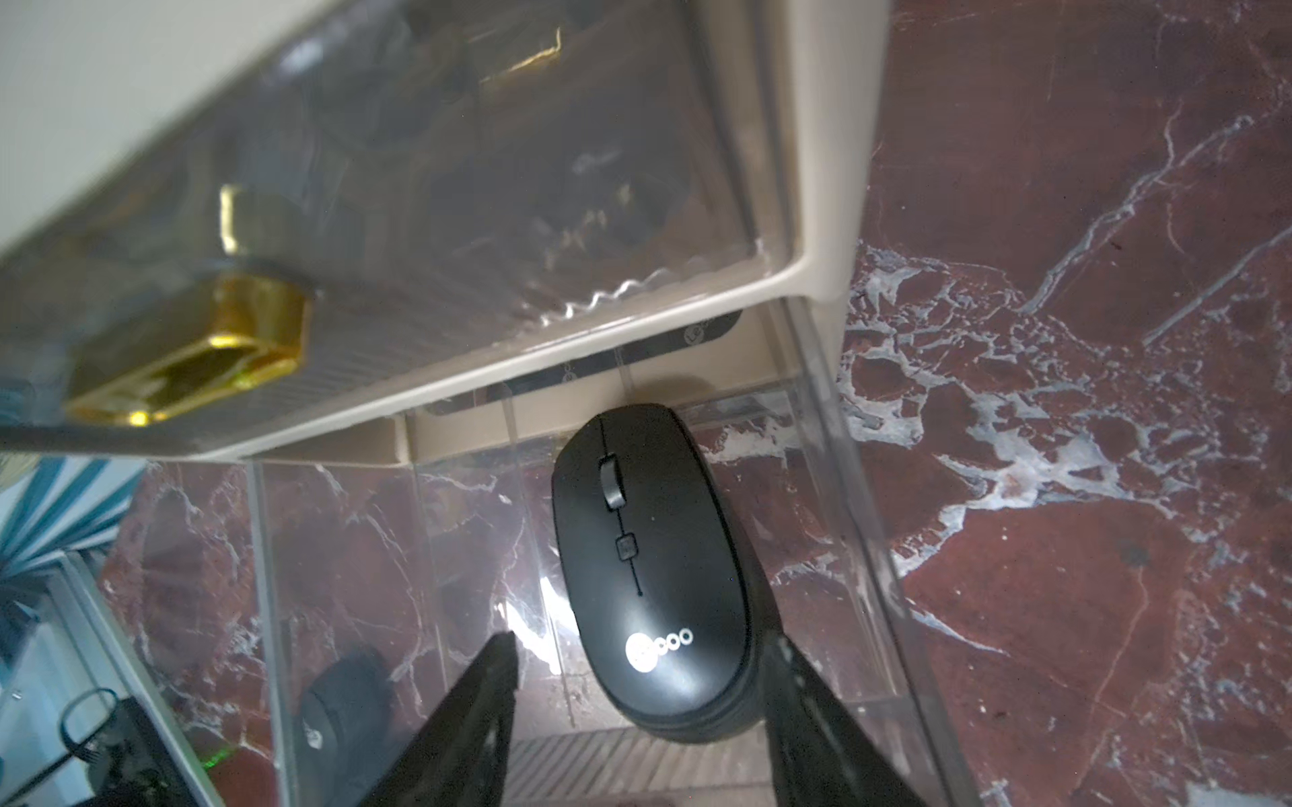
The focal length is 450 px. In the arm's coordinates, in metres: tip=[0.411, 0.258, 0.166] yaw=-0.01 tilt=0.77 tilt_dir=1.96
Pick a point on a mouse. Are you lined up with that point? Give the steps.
Mouse: at (666, 581)
Going straight down, the gripper lands at: (677, 622)
Offset right in the picture ≈ -0.003 m
Offset up in the picture ≈ 0.010 m
Picture right, in the arm's axes = (cos(yaw), sin(yaw)) = (cos(-0.01), sin(-0.01)) = (1.000, -0.010)
Picture up, in the arm's axes = (-sin(yaw), cos(yaw)) = (0.010, 1.000)
Move = offset right · picture right + offset up · picture up = -0.003 · (1.000, -0.010) + 0.010 · (0.010, 1.000) = (-0.003, 0.010) m
New position = tip + move = (0.411, 0.258) + (-0.003, 0.010) = (0.408, 0.268) m
Distance to move = √((-0.003)² + 0.010²) = 0.010 m
Lined up (within 0.02 m)? 0.010 < 0.02, so yes
